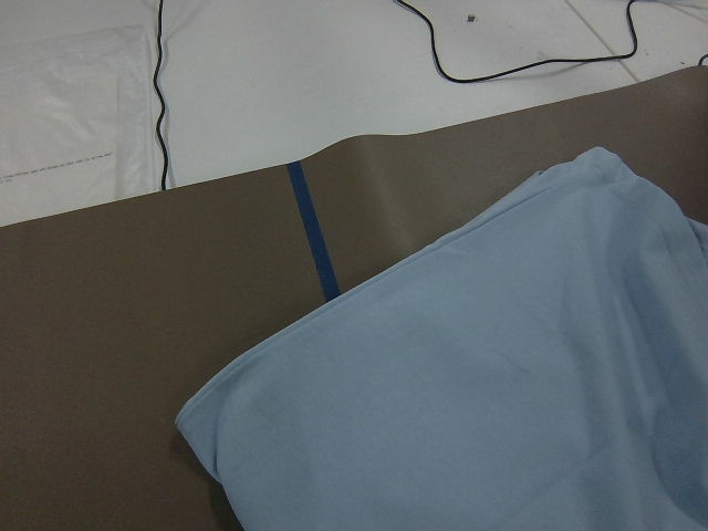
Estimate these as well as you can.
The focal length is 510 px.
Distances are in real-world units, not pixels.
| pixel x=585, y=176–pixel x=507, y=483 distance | 22 cm |
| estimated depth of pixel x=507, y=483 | 26 cm |
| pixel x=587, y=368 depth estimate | 29 cm |
